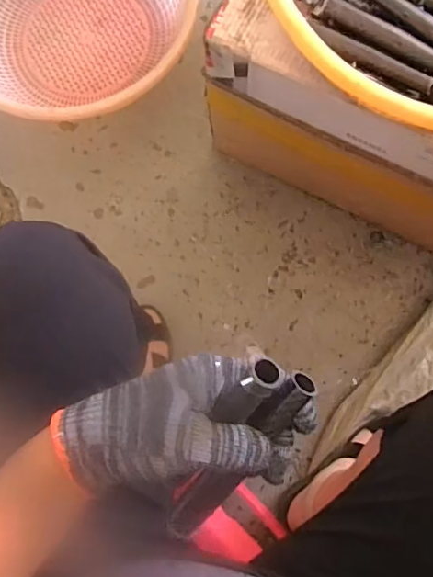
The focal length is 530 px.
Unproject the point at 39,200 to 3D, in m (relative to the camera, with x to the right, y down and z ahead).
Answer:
(-0.289, -0.147, 0.884)

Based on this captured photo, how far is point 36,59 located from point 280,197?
48.0 cm

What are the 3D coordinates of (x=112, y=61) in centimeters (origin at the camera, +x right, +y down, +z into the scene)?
(-17.8, -39.7, 91.4)

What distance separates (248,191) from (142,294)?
9.57 inches

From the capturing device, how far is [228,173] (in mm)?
882

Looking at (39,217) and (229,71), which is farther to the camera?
(39,217)

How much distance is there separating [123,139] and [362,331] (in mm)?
505

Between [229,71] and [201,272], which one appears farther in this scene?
[201,272]

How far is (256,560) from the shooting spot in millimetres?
532

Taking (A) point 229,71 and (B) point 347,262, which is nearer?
(A) point 229,71

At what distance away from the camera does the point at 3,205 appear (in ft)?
2.90

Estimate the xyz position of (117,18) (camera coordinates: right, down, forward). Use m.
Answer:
(-0.172, -0.476, 0.921)

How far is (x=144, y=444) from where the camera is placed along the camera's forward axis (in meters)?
0.29

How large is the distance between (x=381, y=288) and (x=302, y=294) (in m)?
0.12

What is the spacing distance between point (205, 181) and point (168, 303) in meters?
0.21

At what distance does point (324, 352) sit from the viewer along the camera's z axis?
2.715ft

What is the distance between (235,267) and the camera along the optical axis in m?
0.85

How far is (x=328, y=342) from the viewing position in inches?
32.61

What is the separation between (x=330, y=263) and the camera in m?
0.85

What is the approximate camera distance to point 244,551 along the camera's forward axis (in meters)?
0.55

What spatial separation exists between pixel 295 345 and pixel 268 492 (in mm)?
220
